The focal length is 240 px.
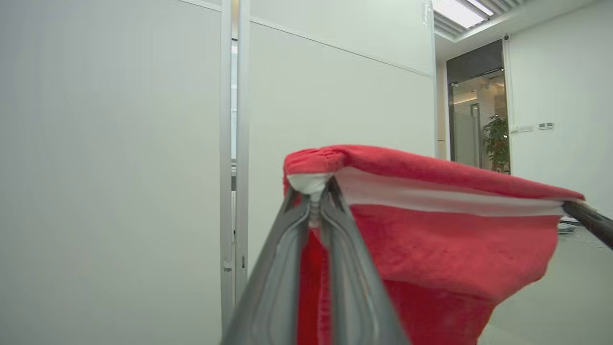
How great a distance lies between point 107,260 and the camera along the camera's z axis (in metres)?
0.55

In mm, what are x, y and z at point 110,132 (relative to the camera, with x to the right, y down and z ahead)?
(-487, -79, 565)

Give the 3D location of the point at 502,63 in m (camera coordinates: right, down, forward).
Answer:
(3.045, -1.569, 3.527)

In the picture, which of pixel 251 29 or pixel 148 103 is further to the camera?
pixel 251 29

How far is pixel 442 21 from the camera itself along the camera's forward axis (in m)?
3.41

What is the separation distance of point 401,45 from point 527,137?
3.49 meters

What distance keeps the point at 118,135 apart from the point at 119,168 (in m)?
0.08

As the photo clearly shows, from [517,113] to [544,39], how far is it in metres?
1.04

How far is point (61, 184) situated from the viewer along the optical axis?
0.51 m

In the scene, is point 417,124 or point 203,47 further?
point 417,124

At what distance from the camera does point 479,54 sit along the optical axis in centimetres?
382.8

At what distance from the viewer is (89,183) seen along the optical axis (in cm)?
54.1

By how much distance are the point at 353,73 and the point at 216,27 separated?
0.53 meters

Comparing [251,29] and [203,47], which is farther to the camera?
[251,29]

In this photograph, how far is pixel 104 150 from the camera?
1.830ft

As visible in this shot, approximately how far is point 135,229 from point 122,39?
1.610 ft

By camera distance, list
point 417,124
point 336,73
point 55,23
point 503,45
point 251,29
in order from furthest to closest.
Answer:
point 503,45 > point 417,124 > point 336,73 > point 251,29 > point 55,23

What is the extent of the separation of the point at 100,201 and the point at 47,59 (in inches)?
13.81

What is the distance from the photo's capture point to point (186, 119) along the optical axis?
65.1 centimetres

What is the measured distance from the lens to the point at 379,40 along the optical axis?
1019 millimetres

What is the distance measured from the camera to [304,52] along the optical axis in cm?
83.6

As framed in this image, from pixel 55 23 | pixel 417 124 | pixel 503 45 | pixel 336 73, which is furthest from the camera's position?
pixel 503 45

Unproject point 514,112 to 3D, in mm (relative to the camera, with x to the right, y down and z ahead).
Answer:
(3065, -752, 3353)
